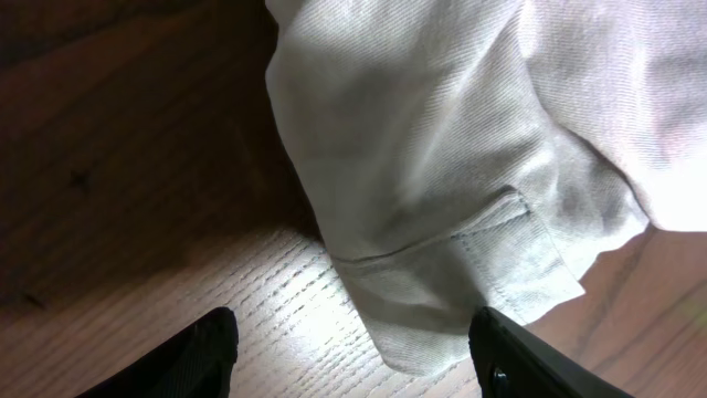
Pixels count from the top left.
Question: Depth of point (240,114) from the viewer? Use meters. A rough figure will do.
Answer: About 0.11 meters.

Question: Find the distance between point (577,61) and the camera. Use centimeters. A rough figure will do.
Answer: About 10 centimeters.

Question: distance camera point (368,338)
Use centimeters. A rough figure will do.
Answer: About 14 centimeters.

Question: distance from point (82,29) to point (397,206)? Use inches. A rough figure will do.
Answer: About 4 inches.

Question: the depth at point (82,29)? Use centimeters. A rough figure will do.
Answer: About 9 centimeters.

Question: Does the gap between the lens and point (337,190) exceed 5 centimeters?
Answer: Yep.

